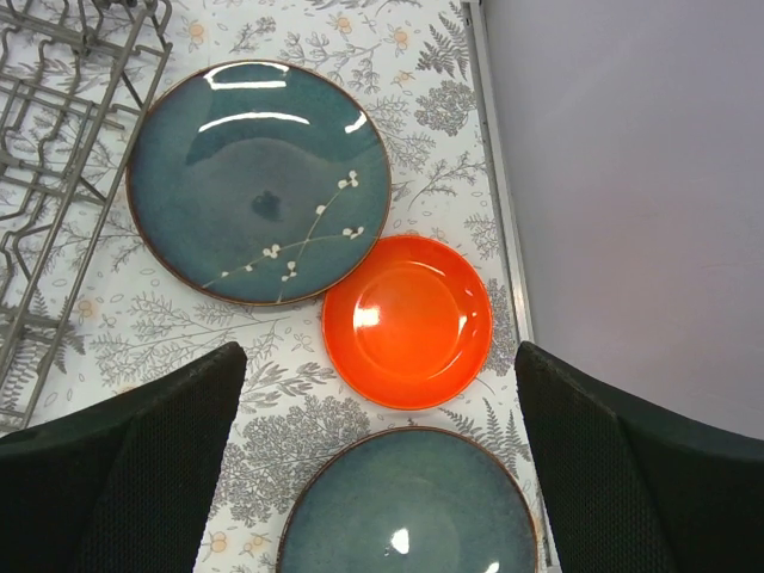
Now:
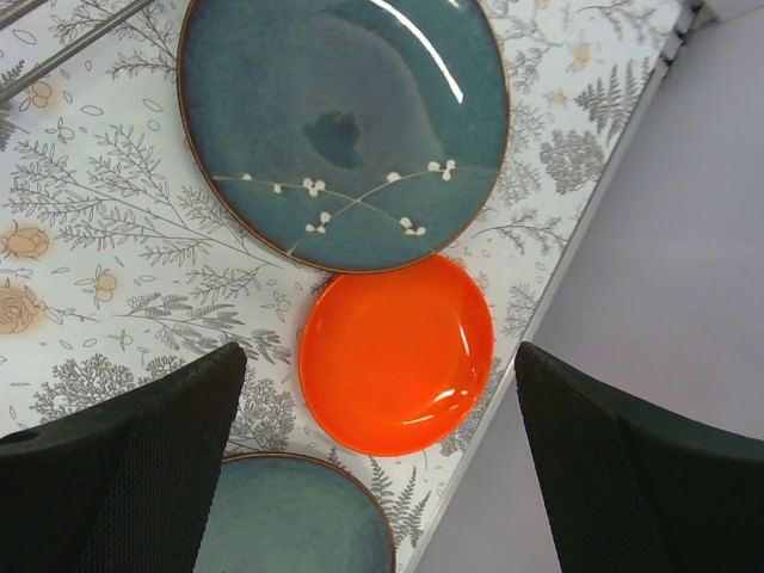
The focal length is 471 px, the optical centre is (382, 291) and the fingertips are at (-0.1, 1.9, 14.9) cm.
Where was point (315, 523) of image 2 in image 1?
[430, 480]
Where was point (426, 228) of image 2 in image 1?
[363, 225]
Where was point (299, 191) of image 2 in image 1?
[264, 260]
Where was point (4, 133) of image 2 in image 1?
[79, 343]
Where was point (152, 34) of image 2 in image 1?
[122, 231]
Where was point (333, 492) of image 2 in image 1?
[424, 447]
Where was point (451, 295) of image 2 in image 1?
[416, 257]
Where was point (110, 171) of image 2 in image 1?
[147, 326]
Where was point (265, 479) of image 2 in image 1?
[368, 465]
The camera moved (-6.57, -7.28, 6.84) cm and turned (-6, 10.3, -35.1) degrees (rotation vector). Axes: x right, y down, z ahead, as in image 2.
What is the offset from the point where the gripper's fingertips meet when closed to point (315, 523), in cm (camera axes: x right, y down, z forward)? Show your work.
Match in image 1: (430, 480)
Lens distortion: small
Corrected for the turn = (430, 480) rotated by (6, -10.3, 35.1) degrees = (249, 399)
Parallax in y = 399 − 523 = -124 px
Pixels from centre = 399 − 291 = 108 px
Depth = (focal length × move down − pixels from centre × move ahead) / parallax = (471 × (-7.28) − 108 × 6.84) / (-124) = (-3428.88 − 738.72) / (-124) = -4167.6 / (-124) = 33.6 cm
Right of the camera ≈ -4.8 cm
Down from the camera ≈ 16.7 cm
Offset = (right, down, depth) − fingertips = (-4.8, 16.7, 33.6) − (-0.1, 1.9, 14.9) = (-4.7, 14.8, 18.7) cm
Is that point where the fingertips would close? no
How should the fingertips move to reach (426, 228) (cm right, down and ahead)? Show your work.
Match in image 1: (363, 225)
Lens distortion: small
Corrected for the turn = (363, 225) rotated by (6, -10.3, 35.1) degrees = (339, 151)
Parallax in x = 339 − 426 = -87 px
Pixels from centre = 339 − 382 = -43 px
Depth = (focal length × move right − pixels from centre × move ahead) / parallax = (471 × (-6.57) − (-43) × 6.84) / (-87) = (-3094.47 − (-294.12)) / (-87) = -2800.35 / (-87) = 32.2 cm
Right of the camera = (x − centre x) × depth / focal length = (426 − 382) × 32.2 / 471 = 3.0 cm
Down from the camera = (y − centre y) × depth / focal length = (228 − 291) × 32.2 / 471 = -4.3 cm
Offset = (right, down, depth) − fingertips = (3.0, -4.3, 32.2) − (-0.1, 1.9, 14.9) = (3.1, -6.2, 17.3) cm
Is that point where the fingertips would close? no
